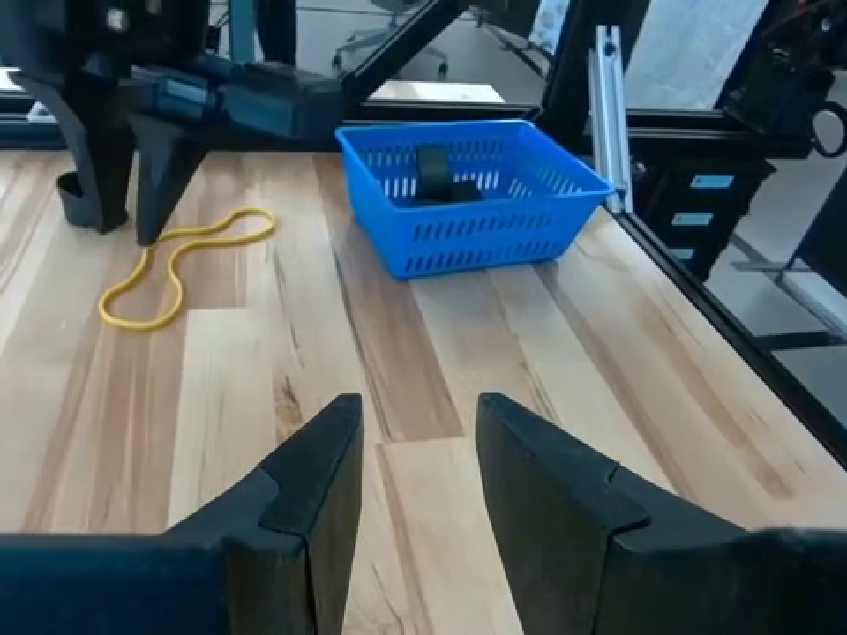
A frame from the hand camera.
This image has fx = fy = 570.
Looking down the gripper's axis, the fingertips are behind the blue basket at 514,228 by 255mm.
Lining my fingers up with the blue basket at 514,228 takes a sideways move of 75mm to the right.
